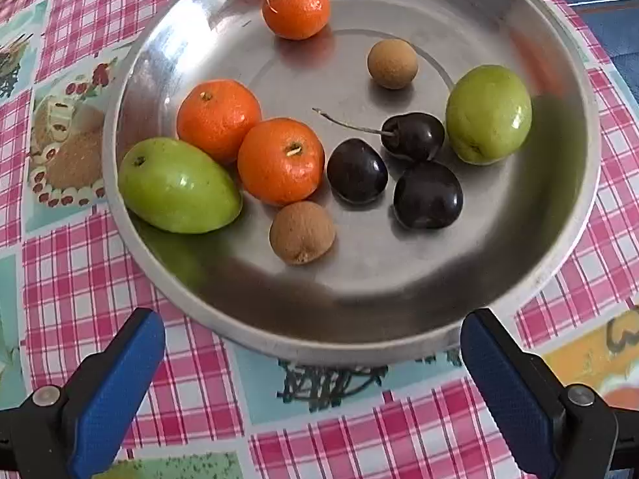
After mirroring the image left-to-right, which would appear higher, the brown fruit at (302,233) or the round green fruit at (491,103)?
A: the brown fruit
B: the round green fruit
B: the round green fruit
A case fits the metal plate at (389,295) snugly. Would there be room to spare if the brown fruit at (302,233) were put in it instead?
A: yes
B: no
A: yes
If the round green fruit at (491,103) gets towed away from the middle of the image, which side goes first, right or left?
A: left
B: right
B: right
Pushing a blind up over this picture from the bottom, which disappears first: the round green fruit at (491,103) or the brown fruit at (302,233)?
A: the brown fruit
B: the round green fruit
A: the brown fruit
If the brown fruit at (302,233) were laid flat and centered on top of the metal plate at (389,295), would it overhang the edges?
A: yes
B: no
B: no
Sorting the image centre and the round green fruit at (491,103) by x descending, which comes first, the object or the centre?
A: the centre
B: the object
B: the object
